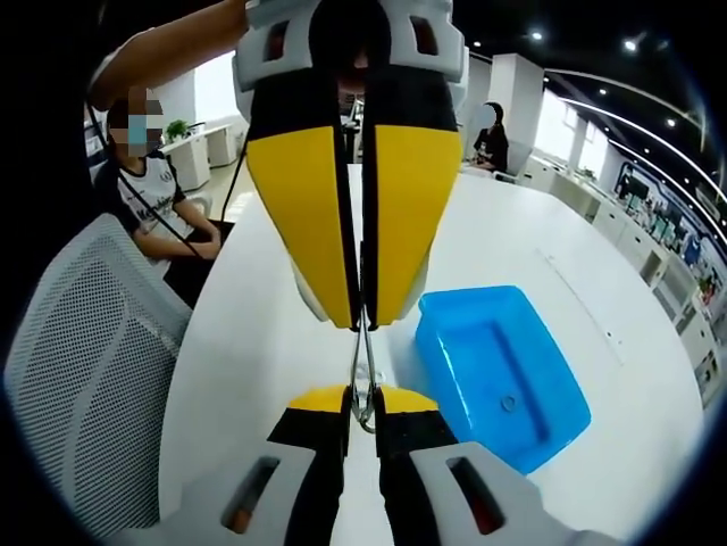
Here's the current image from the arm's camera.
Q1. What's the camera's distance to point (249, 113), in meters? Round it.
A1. Its depth is about 0.05 meters.

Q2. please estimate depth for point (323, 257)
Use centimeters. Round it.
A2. I'd say 5 centimeters.

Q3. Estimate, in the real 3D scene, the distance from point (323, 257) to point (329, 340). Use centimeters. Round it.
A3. 18 centimeters

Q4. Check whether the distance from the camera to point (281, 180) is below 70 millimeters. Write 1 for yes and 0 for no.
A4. 1

